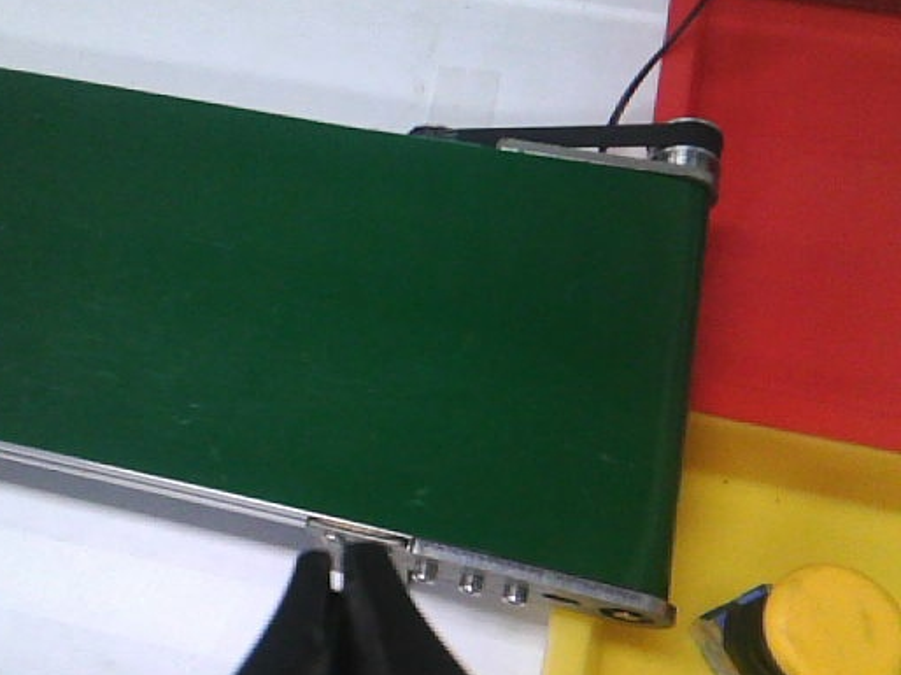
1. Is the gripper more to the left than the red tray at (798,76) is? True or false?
true
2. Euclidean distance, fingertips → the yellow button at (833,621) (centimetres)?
19.0
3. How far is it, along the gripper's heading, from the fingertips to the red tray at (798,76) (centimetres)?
33.4
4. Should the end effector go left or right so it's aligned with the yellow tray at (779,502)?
right
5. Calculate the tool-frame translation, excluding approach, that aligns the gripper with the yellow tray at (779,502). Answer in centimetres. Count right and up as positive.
16.5, -8.8
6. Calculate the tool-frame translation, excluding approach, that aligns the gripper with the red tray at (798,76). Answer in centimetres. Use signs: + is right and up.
21.1, 6.2
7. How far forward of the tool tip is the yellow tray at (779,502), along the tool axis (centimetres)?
19.7
